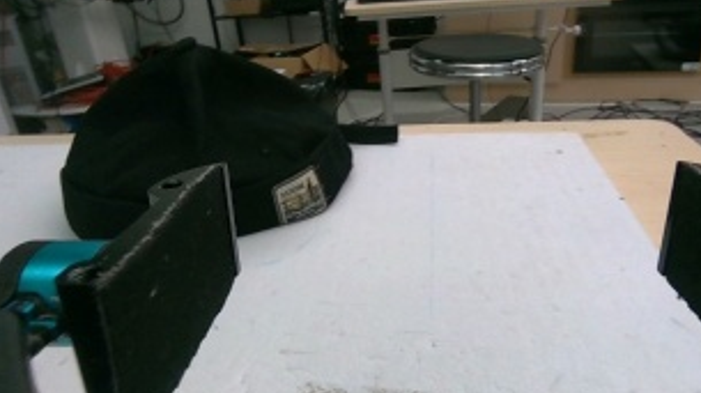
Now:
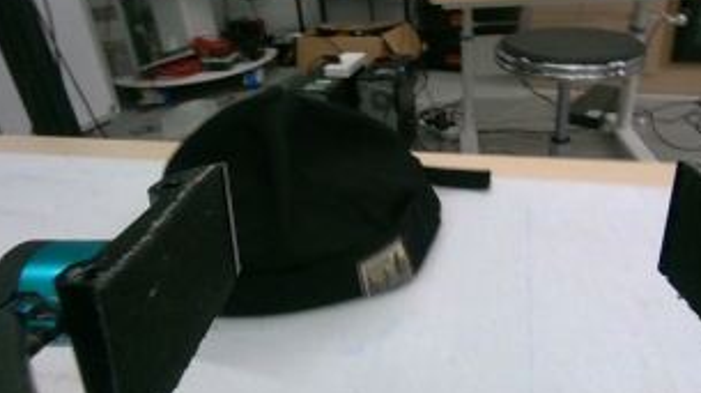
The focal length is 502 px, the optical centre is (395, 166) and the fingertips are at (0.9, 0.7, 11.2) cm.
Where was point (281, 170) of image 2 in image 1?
[196, 110]
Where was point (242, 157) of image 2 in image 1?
[156, 106]
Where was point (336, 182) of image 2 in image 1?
[251, 123]
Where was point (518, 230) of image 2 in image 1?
[423, 169]
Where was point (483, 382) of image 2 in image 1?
[391, 272]
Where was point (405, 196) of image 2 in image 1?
[317, 136]
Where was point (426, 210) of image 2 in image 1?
[337, 150]
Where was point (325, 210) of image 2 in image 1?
[240, 145]
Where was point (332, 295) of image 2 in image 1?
[254, 223]
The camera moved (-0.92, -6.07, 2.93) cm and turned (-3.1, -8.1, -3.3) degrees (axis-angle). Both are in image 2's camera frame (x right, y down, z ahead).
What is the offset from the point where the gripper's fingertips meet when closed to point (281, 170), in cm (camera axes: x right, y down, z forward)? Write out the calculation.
In image 1: (196, 110)
Lens distortion: small
With the camera's turn undone = (196, 110) rotated by (3.1, 8.1, 3.3) degrees = (277, 76)
Disparity in y = 76 - 170 = -94 px
Pixels from centre = 76 - 166 = -90 px
Depth = (focal length * move down - pixels from centre * move ahead) / disparity = (502 * (-6.07) - (-90) * 2.93) / (-94) = (-3047.14 - (-263.7)) / (-94) = -2783.44 / (-94) = 29.6 cm
Right of the camera = (x - centre x) * depth / focal length = (281 - 395) * 29.6 / 502 = -6.7 cm
Down from the camera = (y - centre y) * depth / focal length = (170 - 166) * 29.6 / 502 = 0.2 cm
Offset = (right, down, depth) - fingertips = (-6.7, 0.2, 29.6) - (0.9, 0.7, 11.2) = (-7.6, -0.5, 18.4) cm
Would the fingertips close on that exact spot? no
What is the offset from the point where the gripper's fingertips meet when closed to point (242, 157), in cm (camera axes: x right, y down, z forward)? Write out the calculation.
In image 1: (156, 106)
Lens distortion: small
With the camera's turn undone = (156, 106) rotated by (3.1, 8.1, 3.3) degrees = (241, 71)
Disparity in y = 71 - 157 = -86 px
Pixels from centre = 71 - 166 = -95 px
Depth = (focal length * move down - pixels from centre * move ahead) / disparity = (502 * (-6.07) - (-95) * 2.93) / (-86) = (-3047.14 - (-278.35)) / (-86) = -2768.79 / (-86) = 32.2 cm
Right of the camera = (x - centre x) * depth / focal length = (242 - 395) * 32.2 / 502 = -9.8 cm
Down from the camera = (y - centre y) * depth / focal length = (157 - 166) * 32.2 / 502 = -0.6 cm
Offset = (right, down, depth) - fingertips = (-9.8, -0.6, 32.2) - (0.9, 0.7, 11.2) = (-10.7, -1.3, 21.0) cm
Would the fingertips close on that exact spot? no
